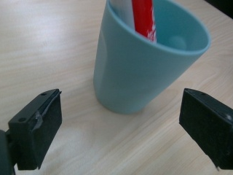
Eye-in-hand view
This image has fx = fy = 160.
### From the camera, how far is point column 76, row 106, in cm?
17 cm.

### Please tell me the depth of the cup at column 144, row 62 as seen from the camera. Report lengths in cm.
11 cm.

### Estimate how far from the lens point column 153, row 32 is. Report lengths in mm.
120 mm.

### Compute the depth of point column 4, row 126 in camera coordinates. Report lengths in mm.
134 mm.

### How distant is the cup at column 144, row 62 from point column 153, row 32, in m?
0.03 m.

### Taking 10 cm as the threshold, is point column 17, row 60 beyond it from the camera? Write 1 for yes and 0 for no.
1

